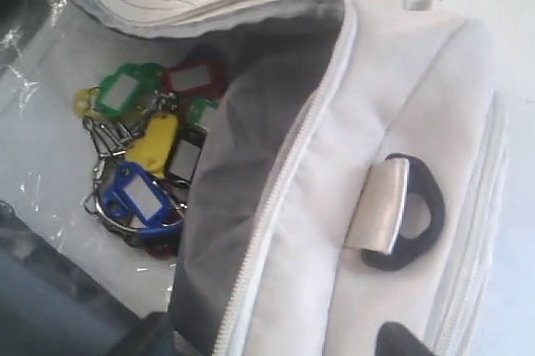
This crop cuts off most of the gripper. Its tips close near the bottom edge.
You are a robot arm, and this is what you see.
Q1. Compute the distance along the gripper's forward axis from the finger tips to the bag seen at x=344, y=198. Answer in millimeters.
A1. 96 millimeters

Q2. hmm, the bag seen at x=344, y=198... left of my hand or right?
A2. Right

